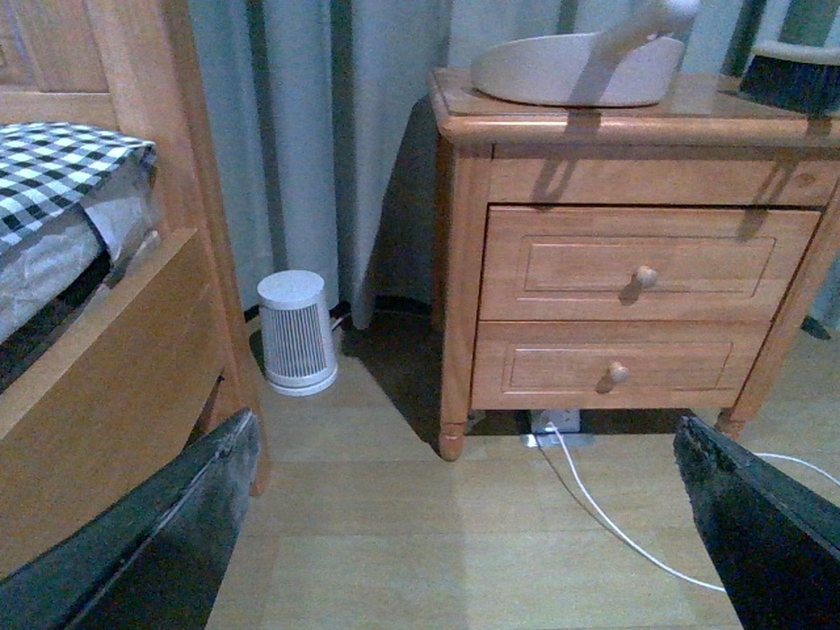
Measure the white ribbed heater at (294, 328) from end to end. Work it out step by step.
Real span ≈ 21.3 cm
Endpoints: (286, 272), (305, 394)
Span in pixels = sqrt((305 - 286)^2 + (394 - 272)^2) = 123 px
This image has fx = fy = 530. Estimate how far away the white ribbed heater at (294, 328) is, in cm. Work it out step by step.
Distance = focal length * real span / span in pixels = 530 * 21.3 / 123 = 91.8 cm
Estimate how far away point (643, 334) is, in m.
0.678
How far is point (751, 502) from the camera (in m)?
0.079
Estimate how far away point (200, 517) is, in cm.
7.6
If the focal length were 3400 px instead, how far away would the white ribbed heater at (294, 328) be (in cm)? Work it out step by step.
Distance = focal length * real span / span in pixels = 3400 * 21.3 / 123 = 588.8 cm
